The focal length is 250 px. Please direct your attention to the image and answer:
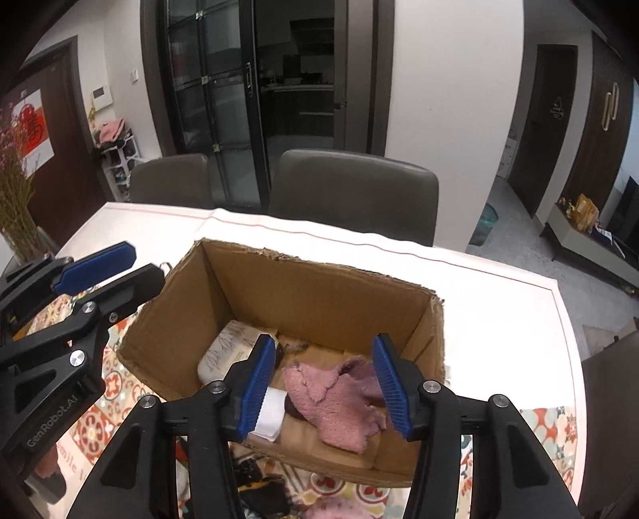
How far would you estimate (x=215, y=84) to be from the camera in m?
1.046

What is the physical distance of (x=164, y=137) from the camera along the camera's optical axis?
130.1 cm

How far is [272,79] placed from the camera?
256.7 centimetres

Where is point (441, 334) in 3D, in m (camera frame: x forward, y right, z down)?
(0.156, 0.083, 0.042)

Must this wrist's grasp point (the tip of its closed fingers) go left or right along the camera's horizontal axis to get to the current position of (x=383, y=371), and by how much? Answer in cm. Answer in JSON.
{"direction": "right", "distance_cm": 2.4}

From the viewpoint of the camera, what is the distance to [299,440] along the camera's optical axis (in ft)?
0.738

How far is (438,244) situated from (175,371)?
4.798 feet

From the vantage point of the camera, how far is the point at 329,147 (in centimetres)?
261.6

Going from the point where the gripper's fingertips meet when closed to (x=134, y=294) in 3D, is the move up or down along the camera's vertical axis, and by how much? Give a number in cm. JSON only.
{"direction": "up", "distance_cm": 2.7}

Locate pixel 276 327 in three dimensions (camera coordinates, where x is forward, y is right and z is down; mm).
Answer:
(300, -59, 66)

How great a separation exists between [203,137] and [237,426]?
183.6cm

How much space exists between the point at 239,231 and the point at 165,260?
0.548ft

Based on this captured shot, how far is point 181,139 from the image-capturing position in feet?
4.576

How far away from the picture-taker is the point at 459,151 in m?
0.934

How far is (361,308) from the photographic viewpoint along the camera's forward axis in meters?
0.221

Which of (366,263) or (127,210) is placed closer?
(366,263)

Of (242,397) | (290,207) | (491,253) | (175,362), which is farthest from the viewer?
(491,253)

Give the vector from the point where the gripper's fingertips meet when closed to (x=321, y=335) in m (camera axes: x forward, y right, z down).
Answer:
(0.151, -0.003, 0.034)

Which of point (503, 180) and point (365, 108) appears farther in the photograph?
point (503, 180)

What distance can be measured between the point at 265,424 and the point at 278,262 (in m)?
0.176

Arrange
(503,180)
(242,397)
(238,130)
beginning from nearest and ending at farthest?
(242,397), (238,130), (503,180)

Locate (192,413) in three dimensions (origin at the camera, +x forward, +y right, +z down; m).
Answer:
(0.061, -0.041, 0.044)

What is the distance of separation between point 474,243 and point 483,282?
138.8cm

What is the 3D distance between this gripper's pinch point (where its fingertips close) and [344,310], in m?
0.105

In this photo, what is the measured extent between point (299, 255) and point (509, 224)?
2.253m

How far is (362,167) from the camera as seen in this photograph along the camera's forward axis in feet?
1.555

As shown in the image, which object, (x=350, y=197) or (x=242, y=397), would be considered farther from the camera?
(x=350, y=197)
